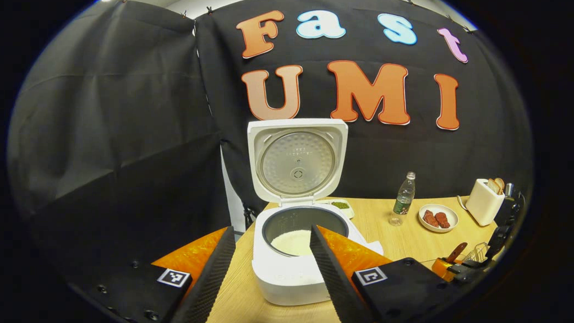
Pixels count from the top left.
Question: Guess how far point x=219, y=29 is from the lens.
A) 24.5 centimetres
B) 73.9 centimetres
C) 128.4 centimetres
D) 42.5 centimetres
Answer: B

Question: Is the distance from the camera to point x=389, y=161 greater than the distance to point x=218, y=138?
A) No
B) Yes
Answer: A

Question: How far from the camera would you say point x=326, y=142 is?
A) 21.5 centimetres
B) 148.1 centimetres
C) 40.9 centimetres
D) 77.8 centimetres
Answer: C

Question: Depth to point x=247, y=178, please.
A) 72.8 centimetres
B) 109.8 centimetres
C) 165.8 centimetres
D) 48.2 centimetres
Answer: B

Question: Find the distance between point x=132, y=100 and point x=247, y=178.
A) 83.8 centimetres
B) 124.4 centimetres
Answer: A

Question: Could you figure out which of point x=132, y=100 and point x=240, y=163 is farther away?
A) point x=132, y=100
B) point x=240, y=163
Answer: B

